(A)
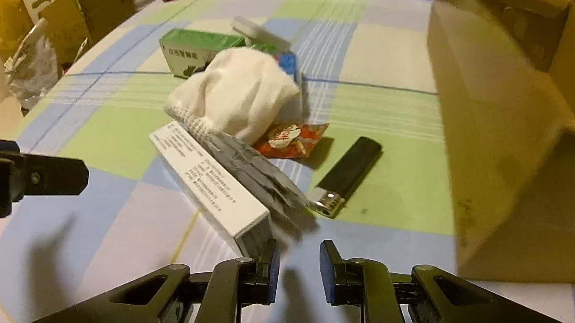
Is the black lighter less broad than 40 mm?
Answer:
Yes
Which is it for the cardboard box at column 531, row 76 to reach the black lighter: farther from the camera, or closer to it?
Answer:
Farther
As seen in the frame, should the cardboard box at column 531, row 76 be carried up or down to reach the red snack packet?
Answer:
Down
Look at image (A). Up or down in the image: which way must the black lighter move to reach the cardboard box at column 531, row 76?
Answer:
Up
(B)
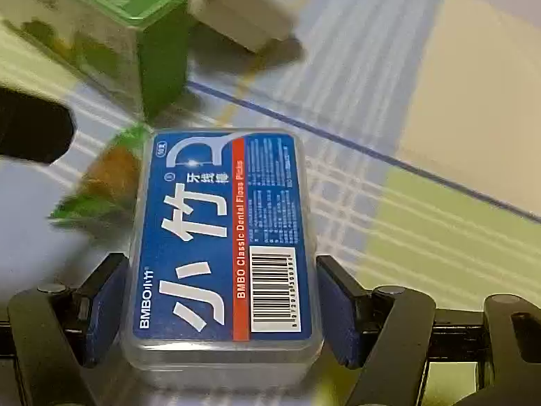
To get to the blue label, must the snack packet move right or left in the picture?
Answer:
Right
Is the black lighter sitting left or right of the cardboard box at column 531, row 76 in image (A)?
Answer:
Left
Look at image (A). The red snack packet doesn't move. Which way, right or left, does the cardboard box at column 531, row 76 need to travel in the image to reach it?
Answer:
Left
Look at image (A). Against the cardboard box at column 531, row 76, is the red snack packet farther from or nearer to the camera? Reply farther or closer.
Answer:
Farther
